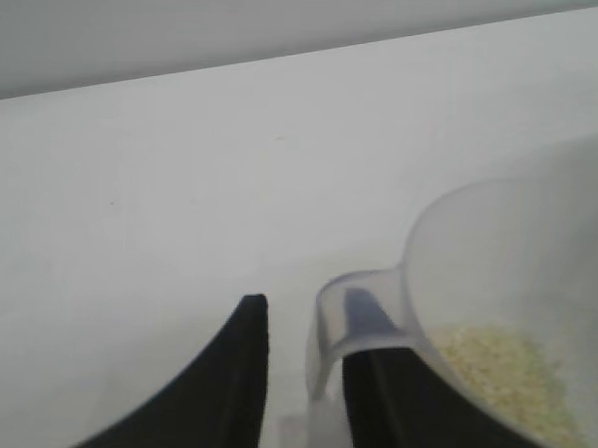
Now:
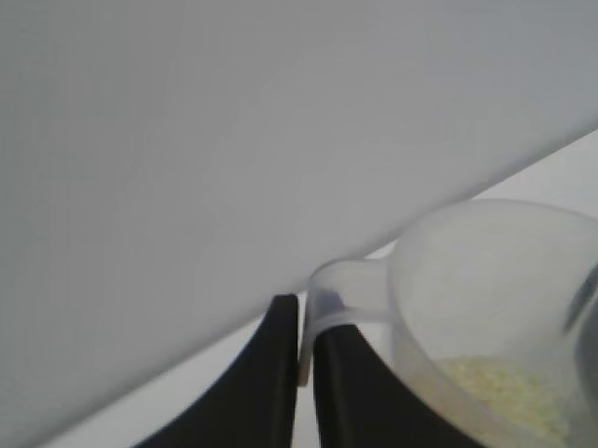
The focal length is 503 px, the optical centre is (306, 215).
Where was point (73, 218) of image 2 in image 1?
out of view
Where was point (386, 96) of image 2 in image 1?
out of view
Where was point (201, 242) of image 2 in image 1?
out of view
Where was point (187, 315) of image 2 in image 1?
[260, 25]
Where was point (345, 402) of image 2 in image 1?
on the gripper
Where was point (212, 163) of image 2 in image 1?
out of view
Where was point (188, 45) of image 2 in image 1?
out of view
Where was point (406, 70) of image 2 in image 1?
out of view
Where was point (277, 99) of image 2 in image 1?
out of view
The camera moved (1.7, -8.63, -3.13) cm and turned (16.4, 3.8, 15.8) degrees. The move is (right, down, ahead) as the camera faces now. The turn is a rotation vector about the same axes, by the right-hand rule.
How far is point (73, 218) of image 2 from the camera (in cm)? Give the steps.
In image 1: out of view, so can't triangulate
Depth: about 31.2 cm
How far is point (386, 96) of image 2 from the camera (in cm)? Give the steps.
In image 1: out of view, so can't triangulate
Depth: about 40.4 cm
